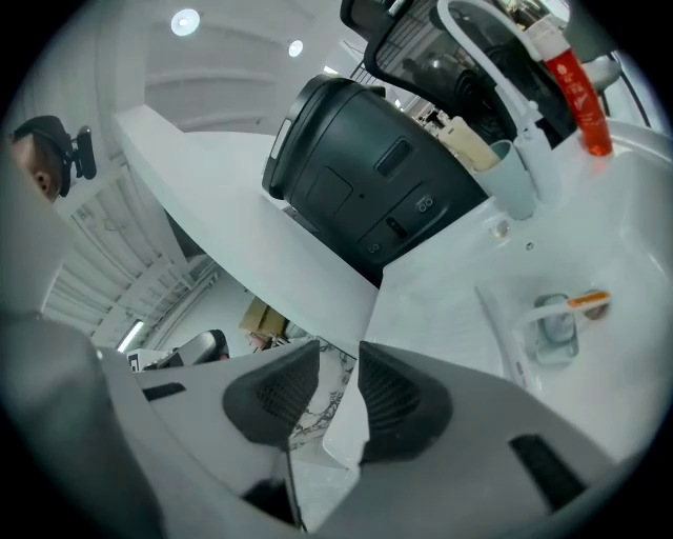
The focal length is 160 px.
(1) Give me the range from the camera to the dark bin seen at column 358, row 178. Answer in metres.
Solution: 0.437 metres
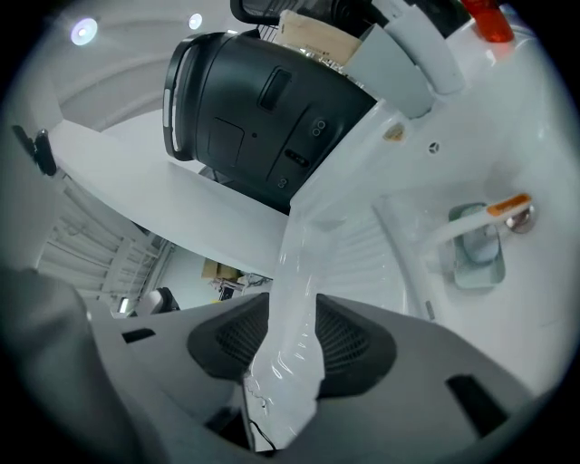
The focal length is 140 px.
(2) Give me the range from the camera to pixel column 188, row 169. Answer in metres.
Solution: 0.429 metres
